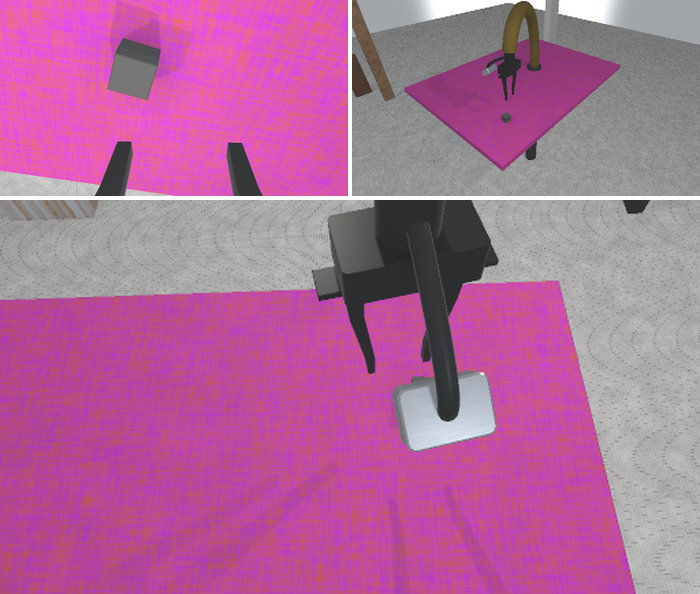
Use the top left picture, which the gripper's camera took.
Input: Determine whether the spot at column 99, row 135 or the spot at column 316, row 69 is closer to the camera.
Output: The closer one is the spot at column 316, row 69.
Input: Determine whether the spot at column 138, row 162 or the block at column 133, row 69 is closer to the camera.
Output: The closer one is the block at column 133, row 69.
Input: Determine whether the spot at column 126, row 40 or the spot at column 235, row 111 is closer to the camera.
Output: The closer one is the spot at column 126, row 40.
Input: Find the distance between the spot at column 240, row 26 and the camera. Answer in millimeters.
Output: 198 millimetres, roughly.
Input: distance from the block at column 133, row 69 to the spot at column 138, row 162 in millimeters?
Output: The distance is about 129 millimetres.
